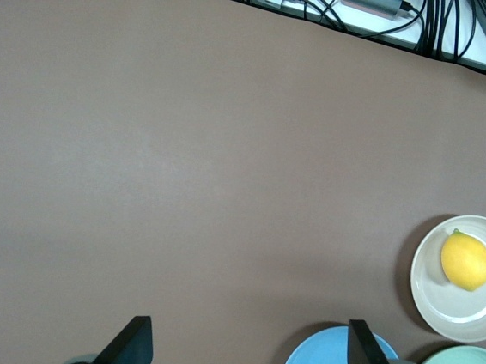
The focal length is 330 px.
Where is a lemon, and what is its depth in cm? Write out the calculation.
Location: (466, 259)
Edges: (455, 283), (477, 240)
Apparent size = sqrt((477 - 455)^2 + (283 - 240)^2) = 48 px
Real size ≈ 7.1 cm
Distance from the camera = focal length * real size / apparent size = 330 * 7.1 / 48 = 48.8 cm
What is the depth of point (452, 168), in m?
0.55
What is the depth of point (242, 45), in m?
0.52
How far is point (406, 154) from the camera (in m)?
0.54
